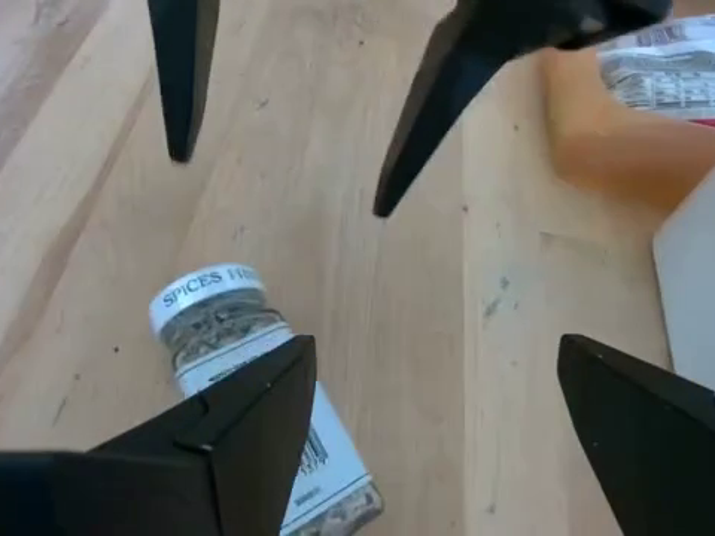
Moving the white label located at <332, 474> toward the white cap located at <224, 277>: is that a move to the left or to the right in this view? Left
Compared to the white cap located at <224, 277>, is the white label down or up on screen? Down
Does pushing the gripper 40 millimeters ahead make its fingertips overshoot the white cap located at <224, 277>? No
